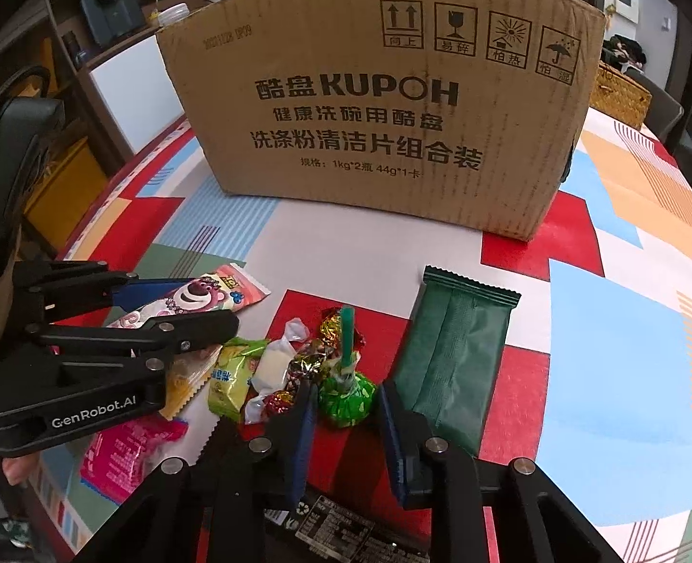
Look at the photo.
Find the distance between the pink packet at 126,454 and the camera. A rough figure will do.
10 cm
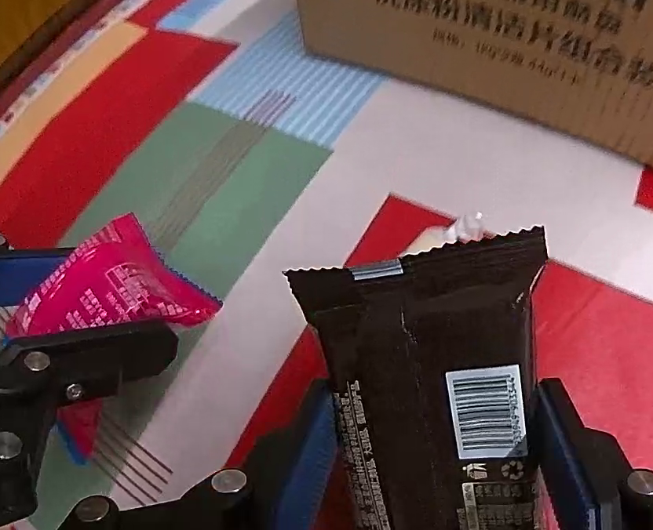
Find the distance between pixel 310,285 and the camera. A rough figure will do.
11 cm
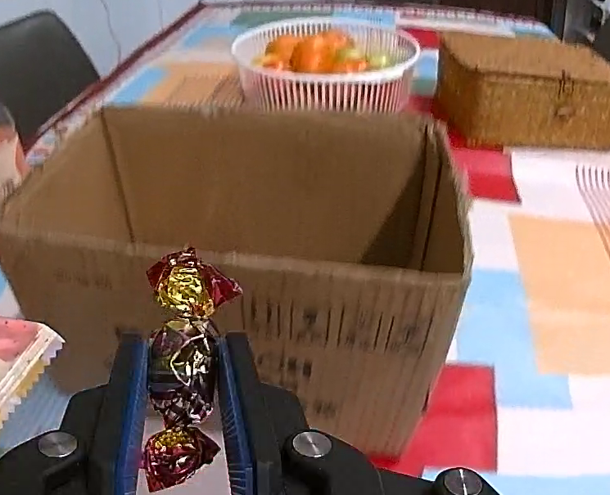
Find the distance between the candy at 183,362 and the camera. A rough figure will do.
11 cm
